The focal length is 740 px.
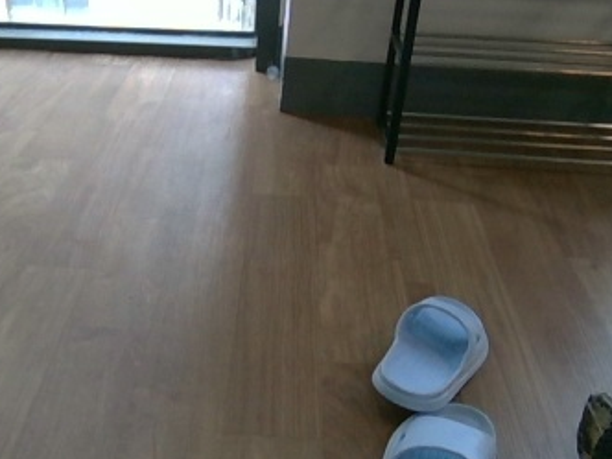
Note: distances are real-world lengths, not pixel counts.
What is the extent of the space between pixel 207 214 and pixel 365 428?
19.03 inches

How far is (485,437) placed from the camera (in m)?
0.716

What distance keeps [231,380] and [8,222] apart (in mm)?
504

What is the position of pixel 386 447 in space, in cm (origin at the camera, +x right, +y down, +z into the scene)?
(8.0, 22.1, 75.5)

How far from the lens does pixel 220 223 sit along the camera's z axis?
1119 mm

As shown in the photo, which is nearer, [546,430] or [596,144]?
[546,430]

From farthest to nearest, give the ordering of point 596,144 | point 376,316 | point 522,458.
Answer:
1. point 596,144
2. point 376,316
3. point 522,458

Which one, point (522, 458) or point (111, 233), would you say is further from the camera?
point (111, 233)

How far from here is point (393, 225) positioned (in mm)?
1134

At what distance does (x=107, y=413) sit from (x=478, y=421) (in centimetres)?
38.2

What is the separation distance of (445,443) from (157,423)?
289 mm

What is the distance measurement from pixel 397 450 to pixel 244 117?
932mm

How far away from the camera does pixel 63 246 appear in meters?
1.045

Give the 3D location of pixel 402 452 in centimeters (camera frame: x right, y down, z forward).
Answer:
(8.8, 20.6, 68.8)

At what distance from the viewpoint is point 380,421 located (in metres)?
0.783

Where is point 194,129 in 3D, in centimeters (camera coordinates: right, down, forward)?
(-21.8, -19.3, 142.5)

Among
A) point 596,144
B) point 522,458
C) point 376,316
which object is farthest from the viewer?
point 596,144

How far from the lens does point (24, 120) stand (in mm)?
1452

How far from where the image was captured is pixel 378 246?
1083mm

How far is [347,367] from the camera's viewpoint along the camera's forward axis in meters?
0.851

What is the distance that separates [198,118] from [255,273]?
0.565 m

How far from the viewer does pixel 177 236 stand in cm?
108.0
